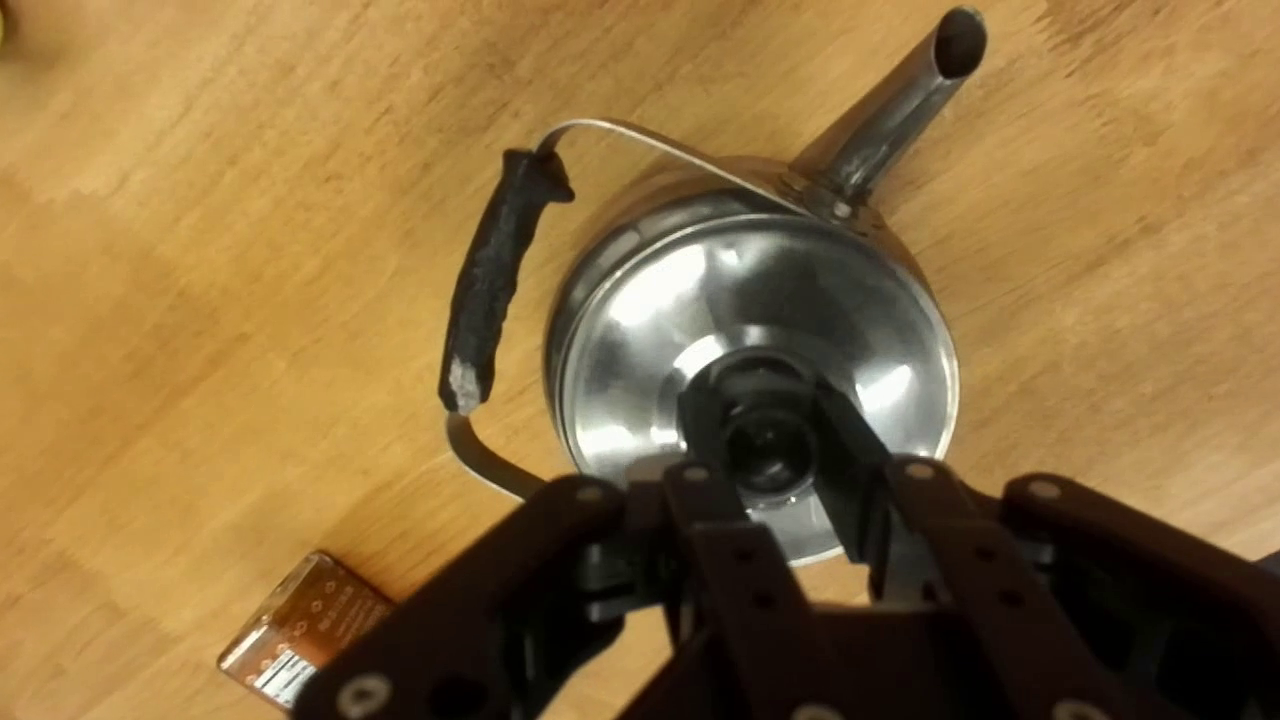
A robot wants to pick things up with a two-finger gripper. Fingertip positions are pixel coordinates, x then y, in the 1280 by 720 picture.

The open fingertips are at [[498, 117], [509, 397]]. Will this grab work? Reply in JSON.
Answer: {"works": true}

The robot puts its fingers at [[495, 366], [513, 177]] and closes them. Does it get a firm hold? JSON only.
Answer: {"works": false, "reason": "too_narrow"}

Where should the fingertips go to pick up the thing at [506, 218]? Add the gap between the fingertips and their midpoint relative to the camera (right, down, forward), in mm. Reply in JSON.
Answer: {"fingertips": [[446, 248], [564, 285]], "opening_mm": 38, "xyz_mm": [-42, -30, 226]}

